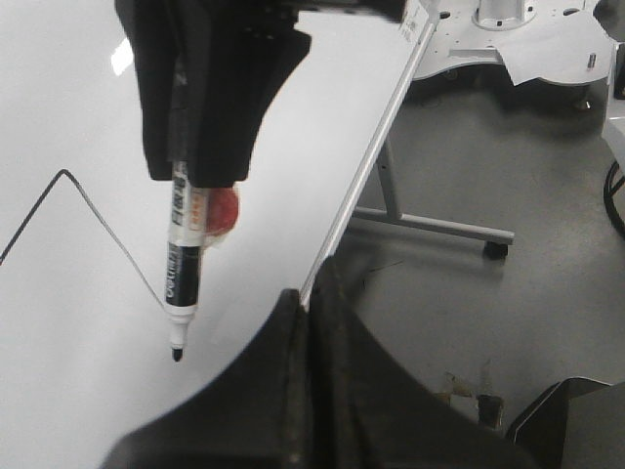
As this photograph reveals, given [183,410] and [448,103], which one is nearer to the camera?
[183,410]

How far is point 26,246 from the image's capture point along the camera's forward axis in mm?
337

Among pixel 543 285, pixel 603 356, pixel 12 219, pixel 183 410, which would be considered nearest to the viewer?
pixel 183 410

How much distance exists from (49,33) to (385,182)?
830mm

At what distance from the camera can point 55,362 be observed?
33.6cm

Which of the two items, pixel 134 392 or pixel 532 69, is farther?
pixel 532 69

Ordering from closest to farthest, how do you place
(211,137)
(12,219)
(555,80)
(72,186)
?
(211,137) < (12,219) < (72,186) < (555,80)

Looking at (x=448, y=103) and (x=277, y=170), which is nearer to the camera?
(x=277, y=170)

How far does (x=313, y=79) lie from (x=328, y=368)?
0.475m

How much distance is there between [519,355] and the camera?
1.068m

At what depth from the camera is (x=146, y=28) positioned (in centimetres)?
17.2

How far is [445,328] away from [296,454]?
1.161m

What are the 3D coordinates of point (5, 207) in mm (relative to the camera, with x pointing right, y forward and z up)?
(-212, 333, 4)

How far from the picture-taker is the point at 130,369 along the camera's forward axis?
0.366 metres

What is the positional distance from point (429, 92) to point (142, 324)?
151.2cm

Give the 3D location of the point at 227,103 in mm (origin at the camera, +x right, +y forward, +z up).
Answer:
(-31, 174, 40)

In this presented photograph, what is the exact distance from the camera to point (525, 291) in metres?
1.159

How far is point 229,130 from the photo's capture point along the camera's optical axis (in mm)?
179

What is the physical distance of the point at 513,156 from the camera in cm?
142.1

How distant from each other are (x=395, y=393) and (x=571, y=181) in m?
1.433

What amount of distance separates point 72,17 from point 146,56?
0.857ft

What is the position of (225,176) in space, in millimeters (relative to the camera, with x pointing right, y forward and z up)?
(-34, 185, 14)

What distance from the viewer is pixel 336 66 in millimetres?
557
